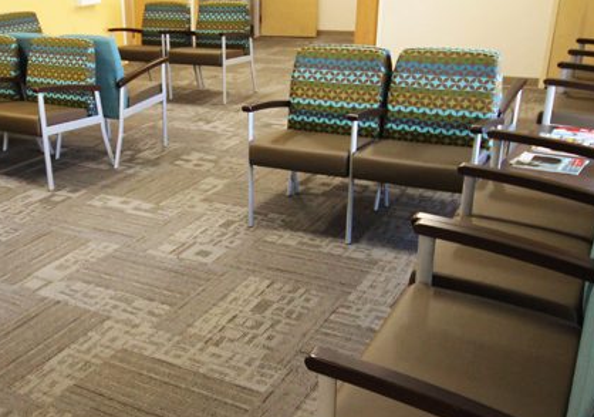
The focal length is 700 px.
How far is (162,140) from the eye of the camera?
5.09 meters

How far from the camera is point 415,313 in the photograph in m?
1.84

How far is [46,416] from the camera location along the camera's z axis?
206 centimetres

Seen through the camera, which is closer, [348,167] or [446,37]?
[348,167]

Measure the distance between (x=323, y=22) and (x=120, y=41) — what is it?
3.41 meters

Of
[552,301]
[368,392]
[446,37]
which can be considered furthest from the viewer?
[446,37]

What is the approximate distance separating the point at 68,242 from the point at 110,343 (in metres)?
1.02

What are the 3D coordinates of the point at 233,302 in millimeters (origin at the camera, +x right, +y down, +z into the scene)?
(-259, 378, 2818)

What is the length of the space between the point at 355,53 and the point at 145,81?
3.67 m

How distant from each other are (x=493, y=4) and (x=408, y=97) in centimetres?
375

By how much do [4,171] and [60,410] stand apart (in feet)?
9.14

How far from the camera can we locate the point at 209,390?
88.3 inches

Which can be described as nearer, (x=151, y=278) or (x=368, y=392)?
(x=368, y=392)

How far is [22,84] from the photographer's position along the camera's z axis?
15.2 feet

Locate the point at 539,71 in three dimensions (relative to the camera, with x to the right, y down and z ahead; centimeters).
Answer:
(205, -117, 694)

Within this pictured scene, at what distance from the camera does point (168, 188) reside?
13.6 feet

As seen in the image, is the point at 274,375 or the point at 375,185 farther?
the point at 375,185

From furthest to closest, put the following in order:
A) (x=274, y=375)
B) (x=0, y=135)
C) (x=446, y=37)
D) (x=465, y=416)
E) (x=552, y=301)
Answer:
(x=446, y=37)
(x=0, y=135)
(x=274, y=375)
(x=552, y=301)
(x=465, y=416)

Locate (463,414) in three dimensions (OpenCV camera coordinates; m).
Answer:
(0.27, 0.35, 1.23)

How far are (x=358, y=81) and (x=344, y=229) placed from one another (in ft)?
2.34

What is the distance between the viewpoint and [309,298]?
2876mm

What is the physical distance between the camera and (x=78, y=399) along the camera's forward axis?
7.07ft

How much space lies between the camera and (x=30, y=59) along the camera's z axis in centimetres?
454
